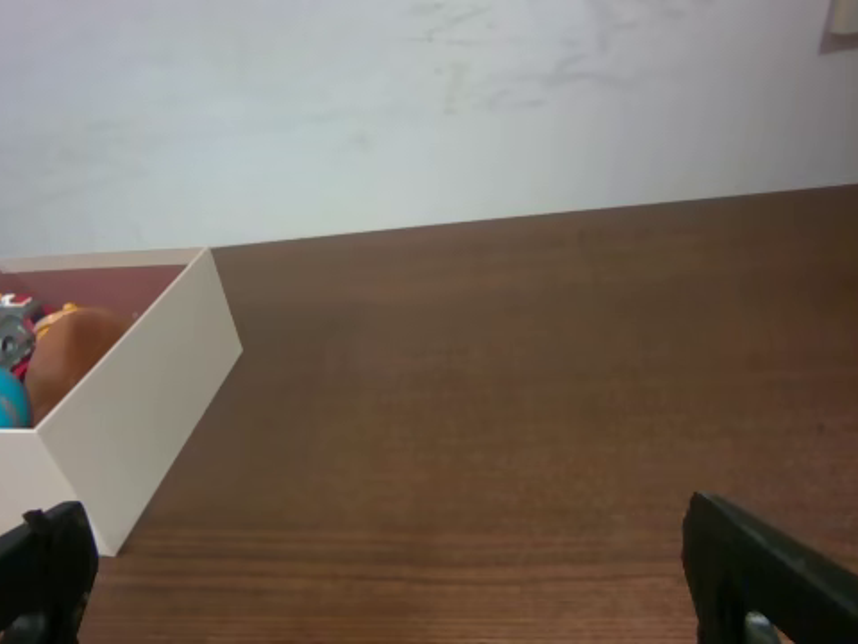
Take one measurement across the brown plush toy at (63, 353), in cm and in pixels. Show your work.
Real size ≈ 6.8 cm
Opposite edges: (27, 392), (106, 309)
Apparent size = √((106 - 27)² + (392 - 309)²) = 115 px
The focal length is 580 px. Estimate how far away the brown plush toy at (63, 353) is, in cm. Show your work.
Depth = focal length × real size / apparent size = 580 × 6.8 / 115 = 34.3 cm
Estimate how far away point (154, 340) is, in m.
0.345
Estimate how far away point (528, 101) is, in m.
0.557
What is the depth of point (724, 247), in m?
0.497
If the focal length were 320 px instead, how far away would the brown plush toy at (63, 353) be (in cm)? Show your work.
Depth = focal length × real size / apparent size = 320 × 6.8 / 115 = 18.9 cm
